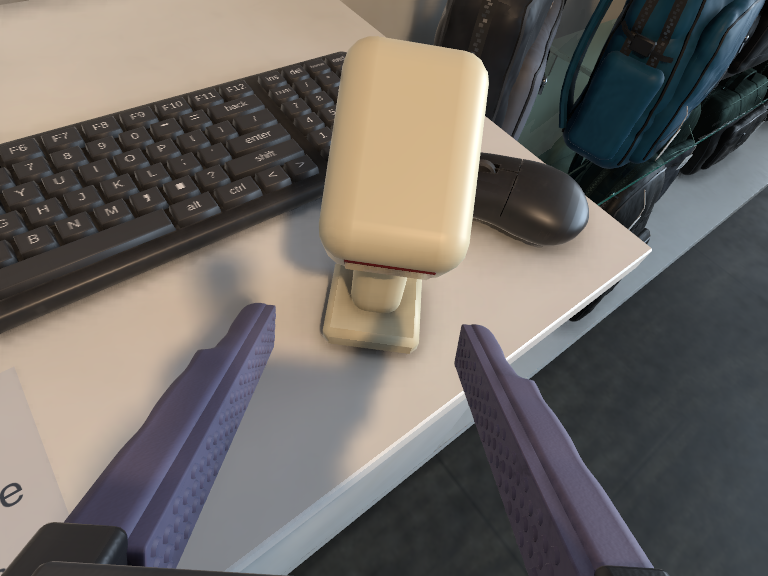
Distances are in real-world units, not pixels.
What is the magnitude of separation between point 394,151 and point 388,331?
4.96 inches

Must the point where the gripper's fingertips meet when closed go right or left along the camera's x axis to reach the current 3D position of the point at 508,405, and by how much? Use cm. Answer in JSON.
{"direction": "right", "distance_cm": 3.8}

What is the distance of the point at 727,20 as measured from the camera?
1.879ft

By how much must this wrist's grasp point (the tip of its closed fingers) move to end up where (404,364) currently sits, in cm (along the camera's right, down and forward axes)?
(1.8, 2.8, 10.1)

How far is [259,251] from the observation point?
30.2 centimetres

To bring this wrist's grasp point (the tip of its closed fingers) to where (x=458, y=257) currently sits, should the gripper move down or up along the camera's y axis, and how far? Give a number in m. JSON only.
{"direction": "up", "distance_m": 0.028}

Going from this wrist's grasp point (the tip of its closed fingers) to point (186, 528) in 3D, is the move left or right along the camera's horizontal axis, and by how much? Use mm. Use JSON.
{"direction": "left", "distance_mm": 31}

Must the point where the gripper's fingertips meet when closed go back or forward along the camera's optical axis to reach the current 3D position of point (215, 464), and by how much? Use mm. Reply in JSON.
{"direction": "back", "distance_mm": 65}

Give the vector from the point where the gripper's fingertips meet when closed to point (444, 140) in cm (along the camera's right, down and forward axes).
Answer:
(2.7, -6.9, -0.8)

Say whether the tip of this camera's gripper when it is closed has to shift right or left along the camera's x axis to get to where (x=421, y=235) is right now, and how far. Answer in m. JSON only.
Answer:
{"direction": "right", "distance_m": 0.019}

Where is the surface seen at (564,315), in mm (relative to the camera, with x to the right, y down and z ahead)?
(120, 18, 303)

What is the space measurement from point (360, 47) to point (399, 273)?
0.271 ft

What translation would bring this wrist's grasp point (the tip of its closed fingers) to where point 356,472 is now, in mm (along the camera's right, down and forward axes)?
(-8, 77, 64)

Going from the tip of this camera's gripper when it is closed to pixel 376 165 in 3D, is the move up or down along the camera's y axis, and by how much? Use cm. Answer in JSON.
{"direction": "up", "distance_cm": 6.0}

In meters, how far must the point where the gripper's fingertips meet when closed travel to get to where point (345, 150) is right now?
0.066

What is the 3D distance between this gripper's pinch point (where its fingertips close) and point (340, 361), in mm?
102

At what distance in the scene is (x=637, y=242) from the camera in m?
0.350

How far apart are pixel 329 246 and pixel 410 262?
0.029 metres

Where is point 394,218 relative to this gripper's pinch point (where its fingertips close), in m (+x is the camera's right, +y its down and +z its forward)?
(0.010, -0.041, -0.011)

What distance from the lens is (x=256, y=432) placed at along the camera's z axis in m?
0.236
